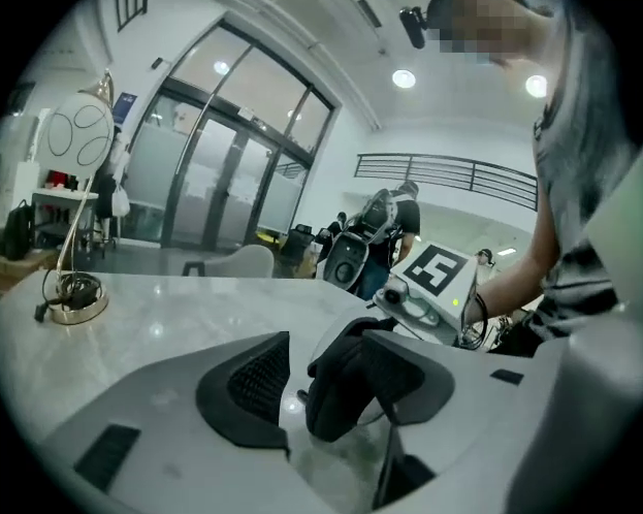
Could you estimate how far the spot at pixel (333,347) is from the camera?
about 14.7 cm

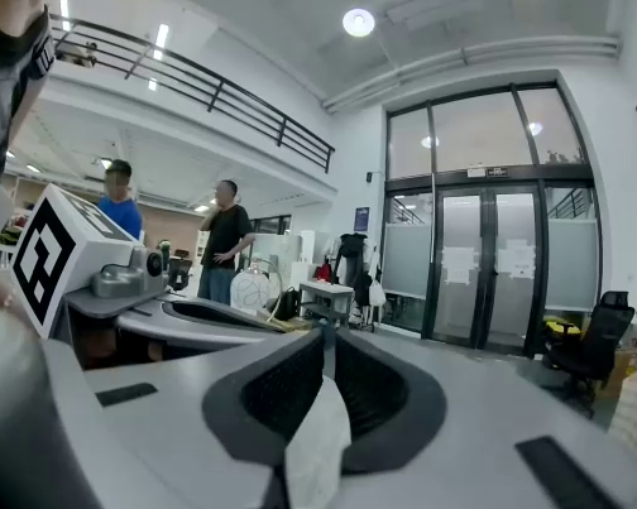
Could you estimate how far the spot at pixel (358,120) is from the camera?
about 353.1 cm

